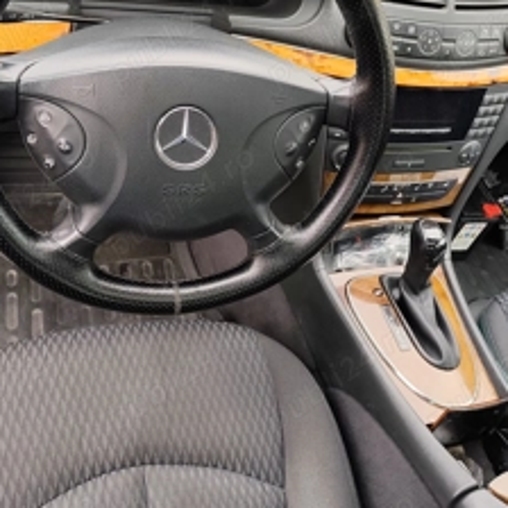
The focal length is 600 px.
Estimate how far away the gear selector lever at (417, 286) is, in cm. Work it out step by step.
Opposite edges: (419, 220), (435, 367)
Actual size ≈ 20.0 cm
Apparent size = √((435 - 419)² + (367 - 220)²) = 148 px
Distance from the camera = focal length × actual size / apparent size = 600 × 20.0 / 148 = 81.1 cm
